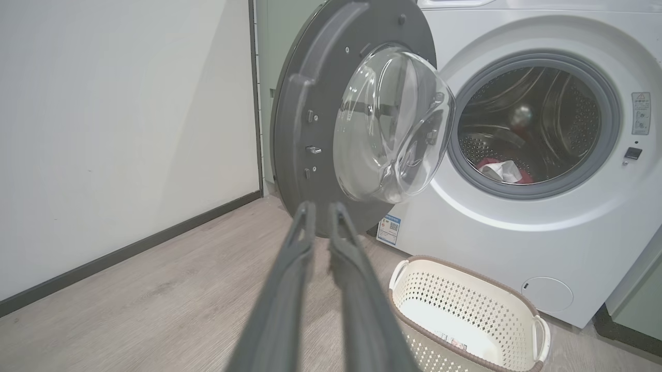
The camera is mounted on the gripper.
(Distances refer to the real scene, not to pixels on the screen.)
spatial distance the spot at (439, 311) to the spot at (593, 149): 52.1 centimeters.
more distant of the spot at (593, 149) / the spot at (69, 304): The spot at (69, 304).
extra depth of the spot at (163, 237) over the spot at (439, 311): 25.8 centimeters.
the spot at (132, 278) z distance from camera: 77.1 centimeters.
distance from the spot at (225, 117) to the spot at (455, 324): 101.4 centimeters.
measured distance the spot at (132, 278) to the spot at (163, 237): 18.8 centimeters.
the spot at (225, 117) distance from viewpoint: 98.5 centimeters.
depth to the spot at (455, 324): 64.6 centimeters.
